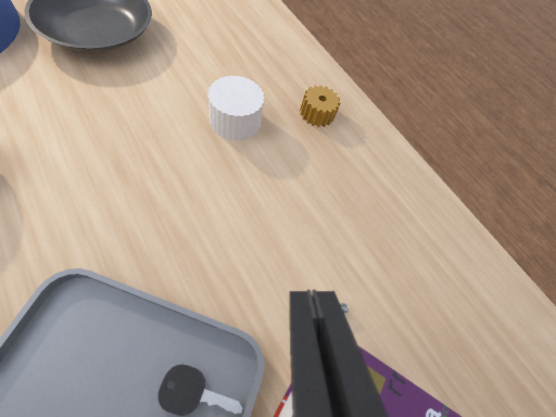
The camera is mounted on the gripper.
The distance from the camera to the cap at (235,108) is 20.5 cm.
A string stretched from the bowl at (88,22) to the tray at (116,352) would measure 25.7 cm.
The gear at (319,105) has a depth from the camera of 23.1 cm.
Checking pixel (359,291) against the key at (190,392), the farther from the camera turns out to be pixel (359,291).
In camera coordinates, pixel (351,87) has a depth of 27.1 cm.
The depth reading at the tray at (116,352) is 15.0 cm.
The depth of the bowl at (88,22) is 25.1 cm.
